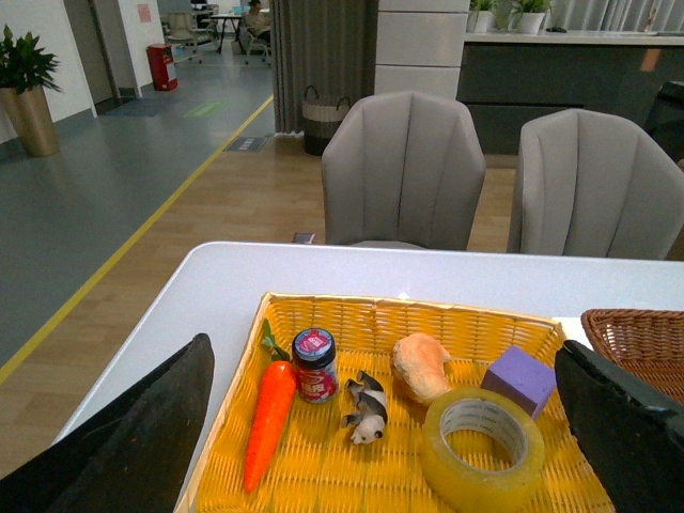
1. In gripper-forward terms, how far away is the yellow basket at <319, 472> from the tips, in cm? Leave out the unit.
17.9
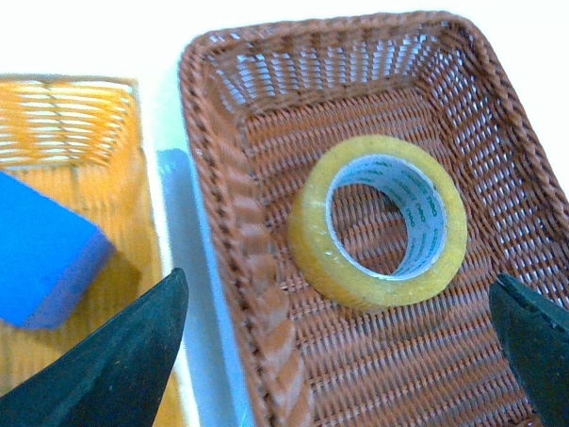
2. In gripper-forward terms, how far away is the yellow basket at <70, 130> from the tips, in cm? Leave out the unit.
16.0
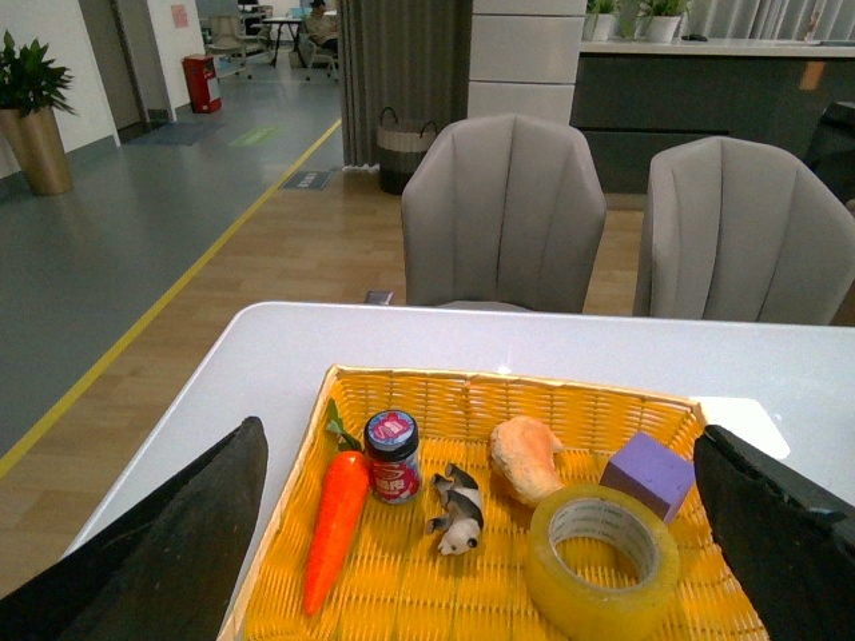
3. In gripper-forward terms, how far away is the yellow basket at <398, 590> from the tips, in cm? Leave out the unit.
18.0
